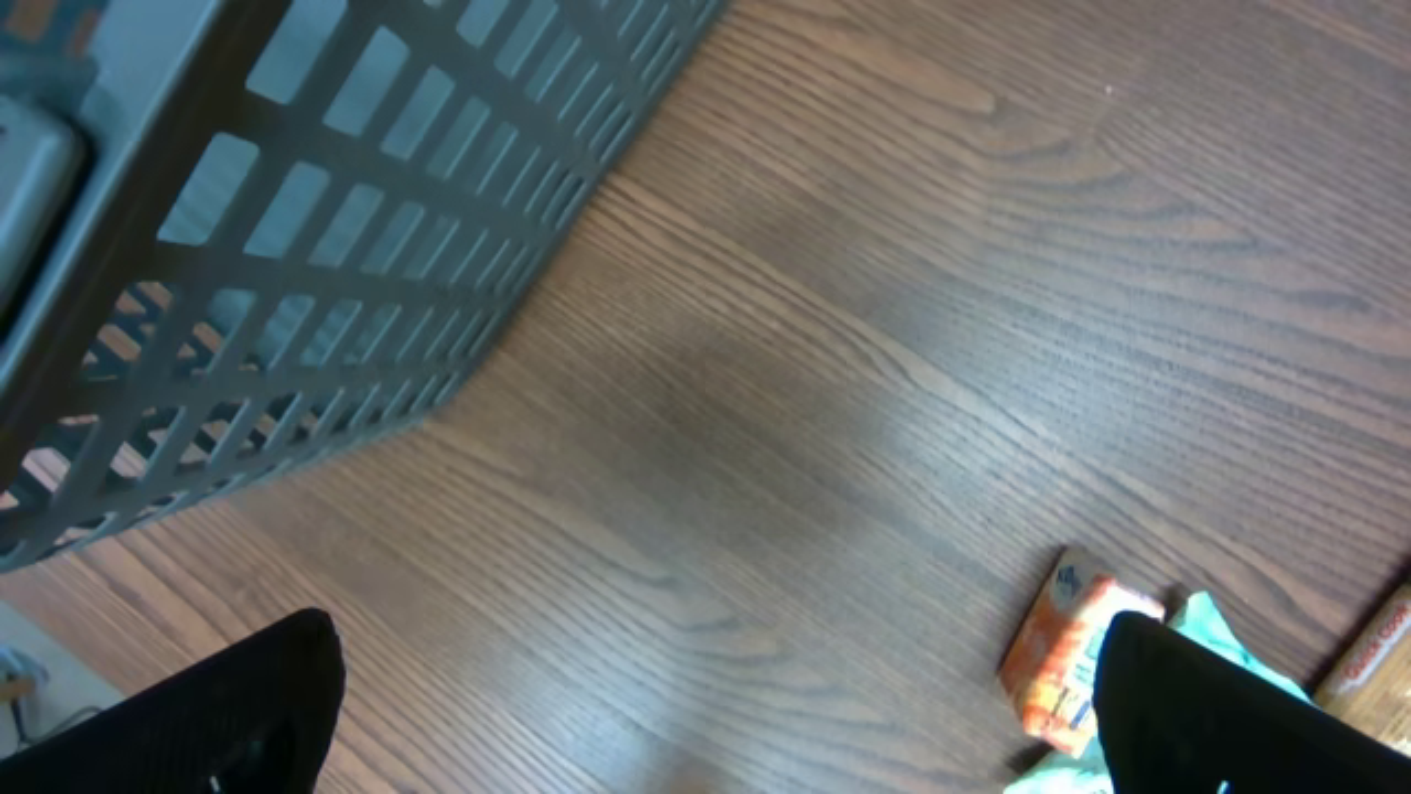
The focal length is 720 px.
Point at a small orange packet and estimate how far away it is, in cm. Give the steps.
Pixel: (1050, 660)
Edges: (1028, 733), (1115, 579)
Apparent size = √((1115 − 1028)² + (733 − 579)²) = 177 px
True size ≈ 7.4 cm
Depth = focal length × true size / apparent size = 720 × 7.4 / 177 = 30.1 cm
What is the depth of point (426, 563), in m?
0.40
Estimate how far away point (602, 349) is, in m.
0.38
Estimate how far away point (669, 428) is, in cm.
37.4
